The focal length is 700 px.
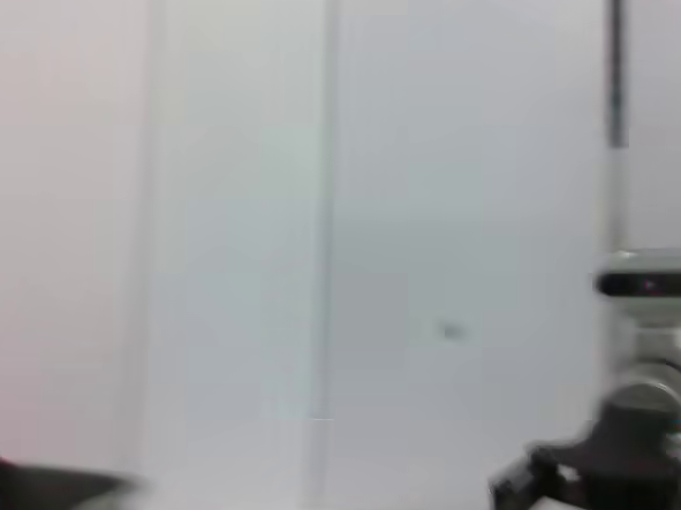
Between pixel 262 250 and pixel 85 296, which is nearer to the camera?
pixel 85 296

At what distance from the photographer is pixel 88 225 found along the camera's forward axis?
0.57 meters

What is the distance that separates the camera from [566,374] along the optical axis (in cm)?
84.7

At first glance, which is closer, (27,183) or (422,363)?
(27,183)

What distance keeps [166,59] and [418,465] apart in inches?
22.65

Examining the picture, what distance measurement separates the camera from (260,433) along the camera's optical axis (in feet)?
2.53

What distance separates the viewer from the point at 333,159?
922 mm

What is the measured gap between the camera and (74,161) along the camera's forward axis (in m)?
0.56

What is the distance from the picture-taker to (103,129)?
58.1cm

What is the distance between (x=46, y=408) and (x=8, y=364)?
0.05 m

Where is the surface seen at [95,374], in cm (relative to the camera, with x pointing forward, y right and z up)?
(56.9, -19.9, -9.8)

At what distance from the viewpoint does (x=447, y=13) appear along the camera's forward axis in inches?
35.84

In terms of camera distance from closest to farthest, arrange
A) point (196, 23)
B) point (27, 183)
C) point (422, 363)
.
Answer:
point (27, 183) < point (196, 23) < point (422, 363)

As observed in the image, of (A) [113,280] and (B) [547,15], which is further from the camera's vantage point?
(B) [547,15]

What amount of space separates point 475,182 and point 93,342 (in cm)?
51.7

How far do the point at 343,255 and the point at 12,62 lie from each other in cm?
51.4

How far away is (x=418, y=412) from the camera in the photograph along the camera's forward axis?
2.954 ft

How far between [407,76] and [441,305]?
30.3 cm

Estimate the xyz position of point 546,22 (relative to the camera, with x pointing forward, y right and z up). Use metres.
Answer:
(0.871, 0.251, 0.284)

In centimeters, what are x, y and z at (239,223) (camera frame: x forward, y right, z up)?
(73.7, -10.7, 3.3)

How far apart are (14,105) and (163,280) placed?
0.655ft

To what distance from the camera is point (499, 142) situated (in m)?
0.88

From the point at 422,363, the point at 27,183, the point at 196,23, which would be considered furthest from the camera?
the point at 422,363
